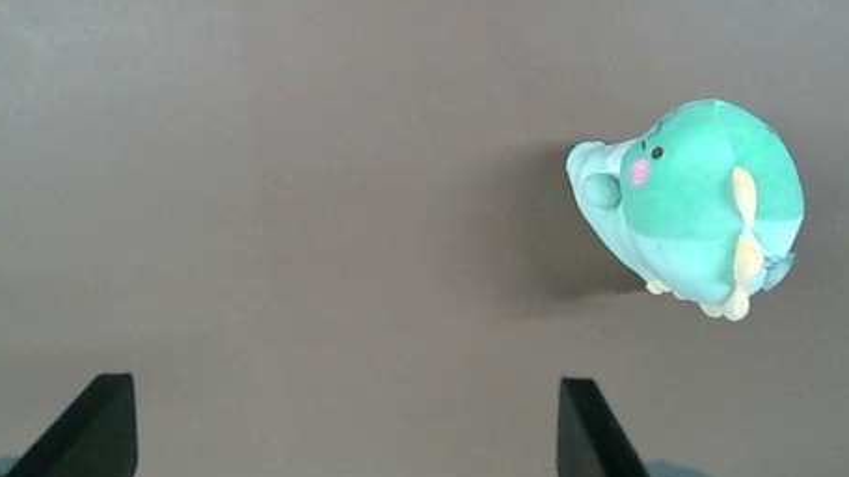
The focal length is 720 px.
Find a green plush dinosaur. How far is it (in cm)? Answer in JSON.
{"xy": [697, 204], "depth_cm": 41.8}
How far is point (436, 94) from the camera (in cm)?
58.7
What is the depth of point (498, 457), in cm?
61.0
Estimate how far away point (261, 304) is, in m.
0.604
